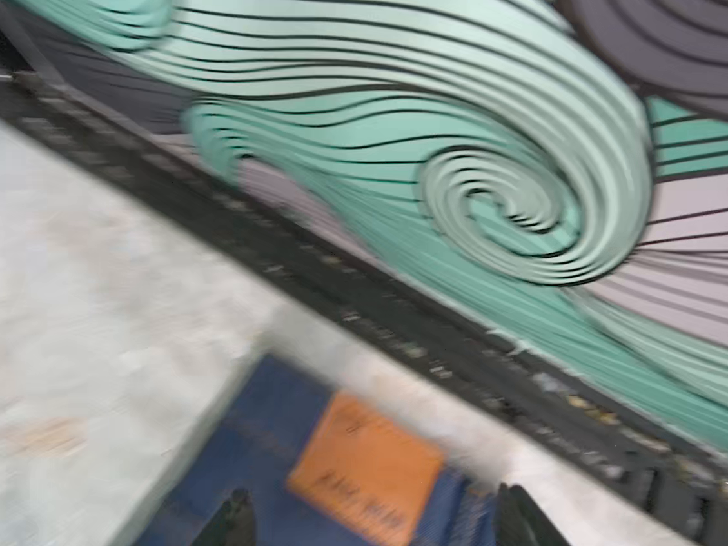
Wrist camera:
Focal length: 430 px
Input: Please identify which of point x=17, y=19 and point x=689, y=451 is nearest the camera. Tell me briefly.
Output: Point x=689, y=451 sits closer.
Input: Please identify which of point x=129, y=372 and point x=607, y=512 is nearest the camera. Tell me briefly.
Output: Point x=607, y=512 sits closer.
Input: Please identify which of point x=371, y=335 and point x=580, y=498 is nearest the camera. Tell me briefly.
Output: Point x=580, y=498 sits closer.
Input: I'm wondering how far point x=607, y=512 is from point x=689, y=451. (in cm) Tell me briefly.
Output: The distance is about 10.1 cm.
Input: Tell me how far into the scene point x=275, y=129 sits, measured from the camera. (in cm) Tell me briefly.
Output: That's 29.0 cm.
Input: Report the point-to-point distance between point x=275, y=129 and point x=371, y=335. (in cm) Tell me briefly.
Output: roughly 14.9 cm
